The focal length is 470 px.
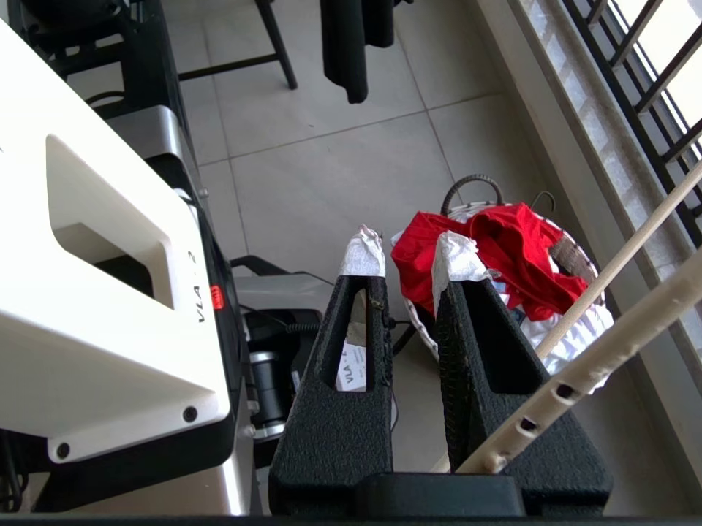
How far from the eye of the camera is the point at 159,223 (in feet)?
1.195

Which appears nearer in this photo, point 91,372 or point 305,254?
point 91,372

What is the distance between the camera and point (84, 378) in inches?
10.25

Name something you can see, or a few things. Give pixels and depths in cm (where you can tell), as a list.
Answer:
- garment [485, 248]
- tiled floor [308, 160]: 141.4 cm

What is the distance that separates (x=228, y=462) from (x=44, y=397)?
5.55 inches

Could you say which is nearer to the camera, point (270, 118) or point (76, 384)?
point (76, 384)

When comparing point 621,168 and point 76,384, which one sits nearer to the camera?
point 76,384

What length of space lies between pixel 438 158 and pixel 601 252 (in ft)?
1.688

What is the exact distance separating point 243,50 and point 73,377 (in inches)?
60.22

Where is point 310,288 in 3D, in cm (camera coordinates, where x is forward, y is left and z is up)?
(101.9, 8.6, -5.5)

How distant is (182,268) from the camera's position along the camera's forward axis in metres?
0.383

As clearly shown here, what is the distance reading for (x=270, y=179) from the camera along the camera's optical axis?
1.403 m

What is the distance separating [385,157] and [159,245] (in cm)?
108.7

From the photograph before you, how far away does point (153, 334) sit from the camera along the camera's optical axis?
294 mm

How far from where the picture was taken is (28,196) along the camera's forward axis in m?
0.212

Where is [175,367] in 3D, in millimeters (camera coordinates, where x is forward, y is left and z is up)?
(313, 113, -68)

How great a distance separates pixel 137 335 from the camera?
10.81 inches

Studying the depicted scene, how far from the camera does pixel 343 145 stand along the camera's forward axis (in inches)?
55.92
